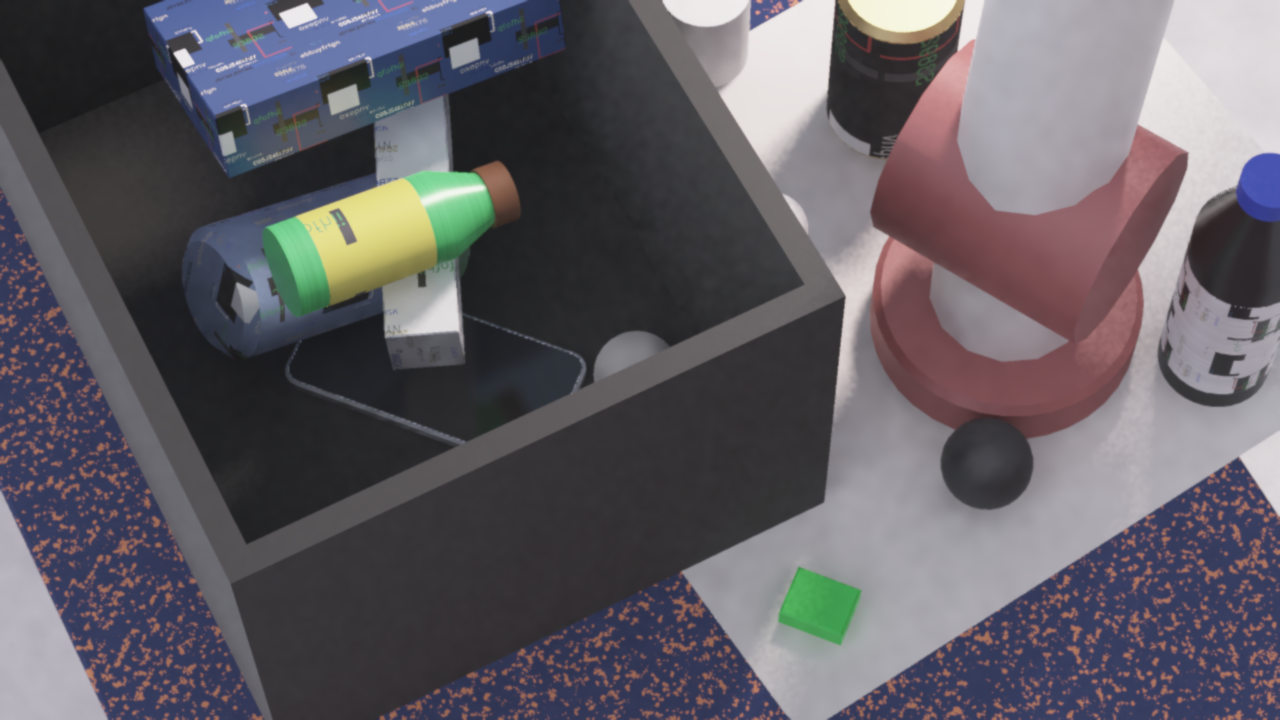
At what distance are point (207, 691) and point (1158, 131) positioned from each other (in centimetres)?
58.7

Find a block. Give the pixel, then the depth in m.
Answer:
(819,606), 1.567 m

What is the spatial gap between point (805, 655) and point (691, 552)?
76 millimetres

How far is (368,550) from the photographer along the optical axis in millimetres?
1391

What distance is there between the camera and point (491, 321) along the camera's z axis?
1.65 m

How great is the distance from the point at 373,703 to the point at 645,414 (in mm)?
231

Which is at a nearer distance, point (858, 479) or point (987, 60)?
point (987, 60)

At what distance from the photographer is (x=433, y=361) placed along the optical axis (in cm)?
157.2

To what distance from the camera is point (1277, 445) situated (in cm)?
235.1

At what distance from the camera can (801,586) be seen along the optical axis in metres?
1.57

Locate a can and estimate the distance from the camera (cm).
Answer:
(885,65), 161.5 cm

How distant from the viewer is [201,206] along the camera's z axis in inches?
66.43

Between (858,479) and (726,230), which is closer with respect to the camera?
(726,230)

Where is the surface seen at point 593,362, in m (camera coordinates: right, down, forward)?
(-0.024, 0.001, 1.643)

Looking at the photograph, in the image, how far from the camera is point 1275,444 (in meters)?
2.35

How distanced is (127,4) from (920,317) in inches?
17.42

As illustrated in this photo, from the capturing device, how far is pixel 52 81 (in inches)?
65.99

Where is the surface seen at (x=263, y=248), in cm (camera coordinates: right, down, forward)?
(-18.5, -5.5, 155.6)

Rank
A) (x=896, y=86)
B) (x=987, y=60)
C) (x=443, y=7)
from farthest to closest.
(x=896, y=86) → (x=443, y=7) → (x=987, y=60)
